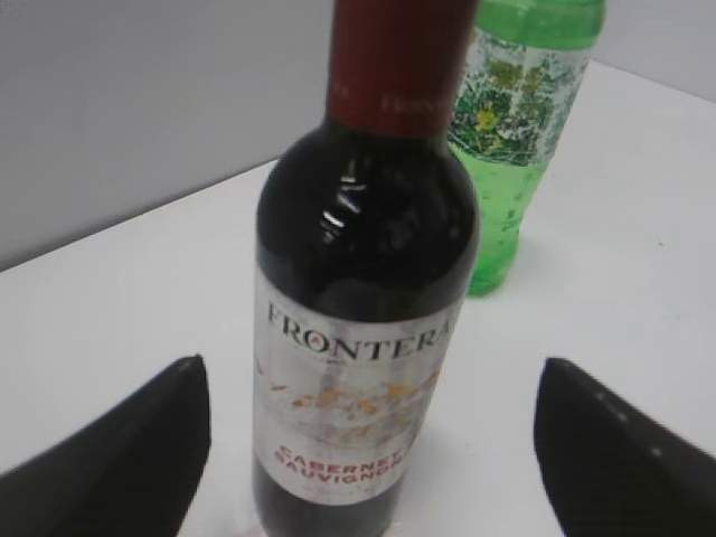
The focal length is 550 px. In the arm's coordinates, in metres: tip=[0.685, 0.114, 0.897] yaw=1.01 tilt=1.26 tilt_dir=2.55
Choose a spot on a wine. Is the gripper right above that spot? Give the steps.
Wine: at (356, 235)
Going straight down, the gripper lands: below the picture
Error right in the picture: about -0.006 m
Error up in the picture: about 0.021 m
Picture right, in the arm's axes = (cos(yaw), sin(yaw)) = (cos(1.01), sin(1.01)) = (0.532, 0.847)
Picture up, in the arm's axes = (-sin(yaw), cos(yaw)) = (-0.847, 0.532)
Move = error right * picture right + error up * picture up = -0.006 * (0.532, 0.847) + 0.021 * (-0.847, 0.532) = (-0.021, 0.006) m
New position = tip + move = (0.685, 0.114) + (-0.021, 0.006) = (0.664, 0.120) m
Length of the move = sqrt((-0.021)^2 + 0.006^2) = 0.022 m
Lined up (within 0.02 m)? 0.022 >= 0.02, so no
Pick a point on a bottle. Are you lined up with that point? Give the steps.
Bottle: at (364, 312)
Going straight down, the gripper lands: below the picture
Error right in the picture: about -0.003 m
Error up in the picture: about 0.015 m
Picture right, in the arm's axes = (cos(yaw), sin(yaw)) = (cos(1.01), sin(1.01)) = (0.532, 0.847)
Picture up, in the arm's axes = (-sin(yaw), cos(yaw)) = (-0.847, 0.532)
Move = error right * picture right + error up * picture up = -0.003 * (0.532, 0.847) + 0.015 * (-0.847, 0.532) = (-0.014, 0.005) m
New position = tip + move = (0.685, 0.114) + (-0.014, 0.005) = (0.671, 0.119) m
Length of the move = sqrt((-0.014)^2 + 0.005^2) = 0.015 m
Lined up (within 0.02 m)? 0.015 < 0.02, so yes
